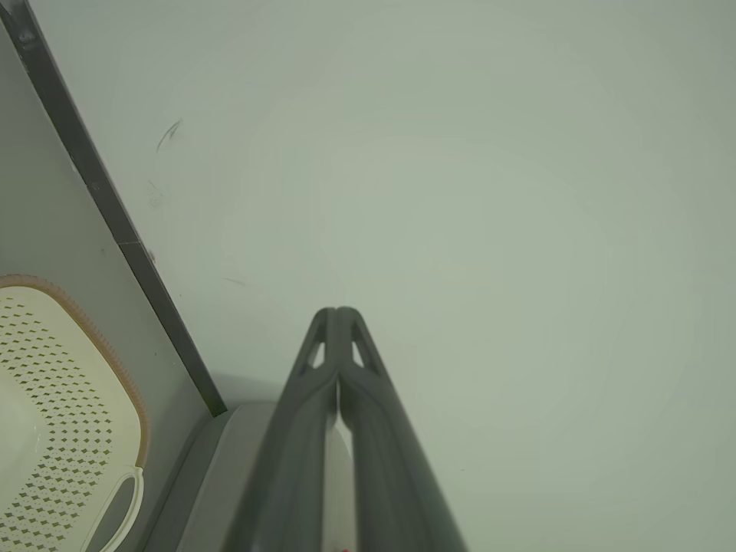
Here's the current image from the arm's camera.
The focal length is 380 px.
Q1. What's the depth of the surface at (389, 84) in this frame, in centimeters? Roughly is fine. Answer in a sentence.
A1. That's 45 centimeters.

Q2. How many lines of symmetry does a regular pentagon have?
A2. A regular pentagon has five lines of symmetry.

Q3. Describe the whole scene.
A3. A gray gripper points up from the bottom of the view toward a large, plain, pale surface with a few scuff marks. On the left, a dark strip runs diagonally along the edge of that surface, and a cream basket with many small holes is partly in view. A smooth, pale rounded object sits behind the gripper near the bottom.

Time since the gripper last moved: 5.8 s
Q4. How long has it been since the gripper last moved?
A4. It has been 5.8 seconds since the gripper last moved.

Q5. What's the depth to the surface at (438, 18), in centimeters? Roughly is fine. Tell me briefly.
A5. 41 centimeters, roughly.

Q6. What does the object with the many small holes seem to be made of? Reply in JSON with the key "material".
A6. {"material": "plastic"}

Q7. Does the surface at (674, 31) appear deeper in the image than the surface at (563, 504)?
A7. No.

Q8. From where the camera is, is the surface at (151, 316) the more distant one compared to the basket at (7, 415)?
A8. Yes.

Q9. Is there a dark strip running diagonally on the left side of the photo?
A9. Yes, there is.

